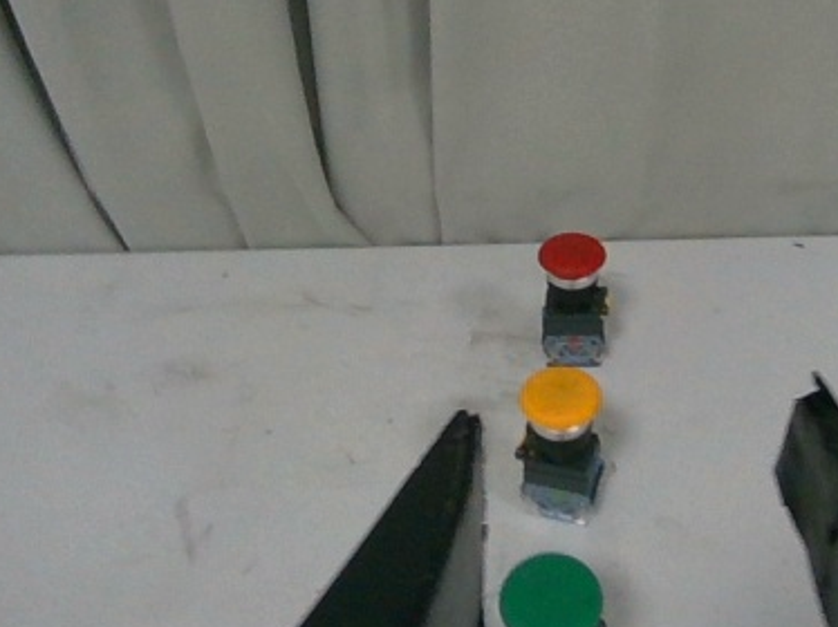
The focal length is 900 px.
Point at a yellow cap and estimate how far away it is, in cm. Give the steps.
Location: (559, 395)
Opposite edges: (520, 403), (601, 403)
Apparent size = 601 - 520 = 81 px
Actual size ≈ 3.6 cm
Distance from the camera = focal length * actual size / apparent size = 900 * 3.6 / 81 = 40.0 cm
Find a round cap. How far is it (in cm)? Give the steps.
Location: (550, 601)
Opposite edges: (500, 604), (601, 604)
Apparent size = 601 - 500 = 101 px
Actual size ≈ 3.6 cm
Distance from the camera = focal length * actual size / apparent size = 900 * 3.6 / 101 = 32.1 cm
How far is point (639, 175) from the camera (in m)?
0.58
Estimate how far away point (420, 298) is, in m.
0.58
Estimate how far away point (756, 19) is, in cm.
50.0
